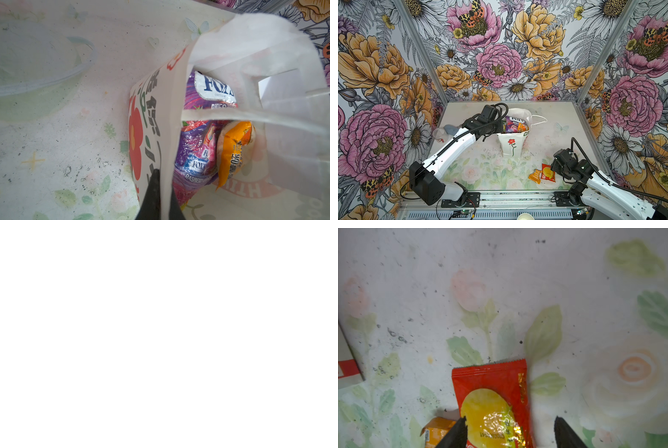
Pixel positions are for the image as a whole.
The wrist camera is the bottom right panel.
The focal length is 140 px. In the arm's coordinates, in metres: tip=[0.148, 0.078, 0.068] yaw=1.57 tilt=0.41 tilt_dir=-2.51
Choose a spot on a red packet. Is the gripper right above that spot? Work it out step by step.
Red packet: pixel (493, 403)
Where the gripper would land: (519, 397)
Gap right in the image ≈ -0.023 m
Gap up in the image ≈ -0.007 m
Image right, in the arm's axes = (cos(yaw), sin(yaw)) = (cos(1.57), sin(1.57)) = (0.001, 1.000)
Image up, in the arm's axes = (-sin(yaw), cos(yaw)) = (-1.000, 0.001)
Move = gap right × image right + gap up × image up = -0.023 × (0.001, 1.000) + (-0.007) × (-1.000, 0.001) = (0.007, -0.023) m
Target = tip + move = (0.148, 0.078) + (0.007, -0.023) = (0.155, 0.055) m
Length of the move = √(0.007² + (-0.023)²) = 0.024 m
Lined up (within 0.02 m)? 0.024 ≥ 0.02, so no
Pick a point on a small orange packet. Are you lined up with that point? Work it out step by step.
Small orange packet: pixel (433, 439)
Where the gripper would land: (519, 397)
Gap right in the image ≈ -0.096 m
Gap up in the image ≈ -0.056 m
Image right, in the arm's axes = (cos(yaw), sin(yaw)) = (cos(1.57), sin(1.57)) = (0.001, 1.000)
Image up, in the arm's axes = (-sin(yaw), cos(yaw)) = (-1.000, 0.001)
Move = gap right × image right + gap up × image up = -0.096 × (0.001, 1.000) + (-0.056) × (-1.000, 0.001) = (0.056, -0.096) m
Target = tip + move = (0.148, 0.078) + (0.056, -0.096) = (0.204, -0.018) m
Length of the move = √(0.056² + (-0.096)²) = 0.111 m
Lined up (within 0.02 m)? 0.111 ≥ 0.02, so no
